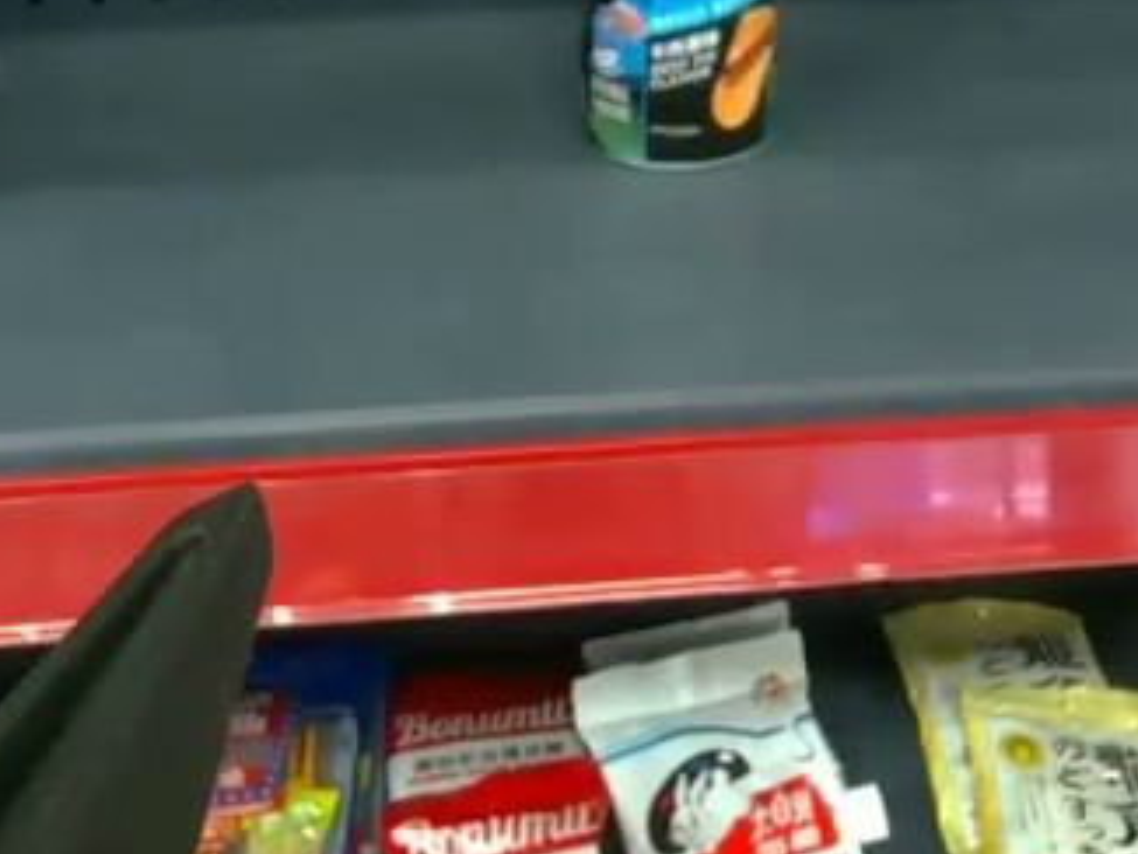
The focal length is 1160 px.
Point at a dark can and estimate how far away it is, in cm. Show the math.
Position in the image: (681, 36)
Endpoints: (583, 50), (775, 50)
Size in the image = 775 - 583 = 192 px
True size ~ 6.1 cm
Depth = focal length * true size / size in the image = 1160 * 6.1 / 192 = 36.9 cm
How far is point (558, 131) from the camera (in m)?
0.40
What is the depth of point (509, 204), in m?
0.36
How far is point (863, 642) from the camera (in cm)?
76.6
